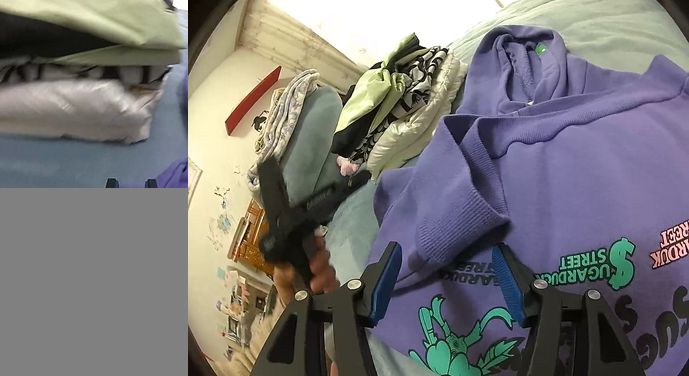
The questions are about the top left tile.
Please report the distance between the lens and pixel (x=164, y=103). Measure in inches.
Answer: 13.7 in
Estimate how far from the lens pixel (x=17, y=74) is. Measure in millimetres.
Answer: 244 mm
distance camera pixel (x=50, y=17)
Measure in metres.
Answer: 0.202 m
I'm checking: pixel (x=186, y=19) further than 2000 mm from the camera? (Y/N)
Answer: N
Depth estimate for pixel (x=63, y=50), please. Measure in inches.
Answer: 8.6 in
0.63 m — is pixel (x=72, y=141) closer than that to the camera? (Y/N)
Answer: Y
